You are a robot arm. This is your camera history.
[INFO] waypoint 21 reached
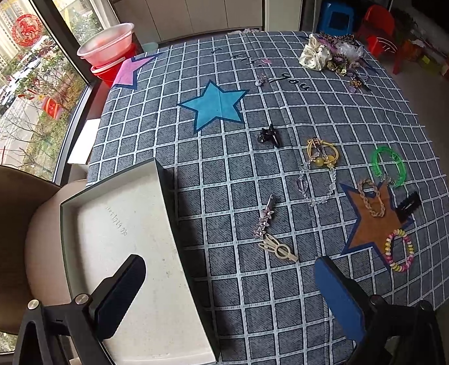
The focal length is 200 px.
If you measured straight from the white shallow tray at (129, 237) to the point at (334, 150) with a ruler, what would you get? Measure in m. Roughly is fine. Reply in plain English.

I get 0.35 m.

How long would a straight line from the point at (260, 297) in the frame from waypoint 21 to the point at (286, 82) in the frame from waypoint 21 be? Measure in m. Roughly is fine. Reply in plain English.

Best guess: 0.39 m.

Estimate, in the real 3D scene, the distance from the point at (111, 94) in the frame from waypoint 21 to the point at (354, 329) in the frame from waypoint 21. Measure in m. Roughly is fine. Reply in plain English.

Looks like 0.57 m.

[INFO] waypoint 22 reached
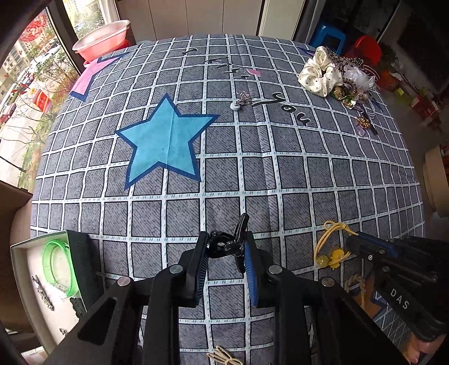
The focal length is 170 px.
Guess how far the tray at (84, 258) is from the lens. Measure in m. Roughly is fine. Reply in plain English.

Around 0.13 m.

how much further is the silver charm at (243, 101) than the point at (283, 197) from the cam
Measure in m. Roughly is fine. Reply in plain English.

It's 0.03 m deeper.

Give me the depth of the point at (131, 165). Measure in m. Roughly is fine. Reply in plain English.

0.18 m.

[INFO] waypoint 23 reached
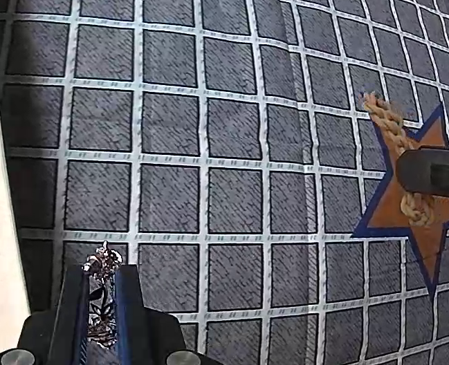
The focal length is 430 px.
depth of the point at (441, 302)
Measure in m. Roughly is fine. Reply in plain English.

Roughly 0.31 m from the viewpoint.

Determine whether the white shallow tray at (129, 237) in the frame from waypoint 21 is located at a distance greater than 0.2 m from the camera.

yep

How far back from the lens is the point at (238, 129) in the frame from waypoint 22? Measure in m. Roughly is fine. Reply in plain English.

Maybe 0.20 m.

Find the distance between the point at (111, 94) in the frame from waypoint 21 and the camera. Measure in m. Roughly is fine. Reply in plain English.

It's about 0.42 m away.

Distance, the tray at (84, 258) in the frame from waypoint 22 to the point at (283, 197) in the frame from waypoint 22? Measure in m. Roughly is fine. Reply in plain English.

About 0.23 m.

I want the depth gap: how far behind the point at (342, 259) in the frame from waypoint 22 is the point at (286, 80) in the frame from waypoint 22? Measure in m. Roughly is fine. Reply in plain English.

0.08 m more distance.

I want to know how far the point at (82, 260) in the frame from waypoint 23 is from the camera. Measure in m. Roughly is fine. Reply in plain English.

0.21 m from the camera.

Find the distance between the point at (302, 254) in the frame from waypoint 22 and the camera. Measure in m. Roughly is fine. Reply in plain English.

Roughly 0.16 m from the viewpoint.

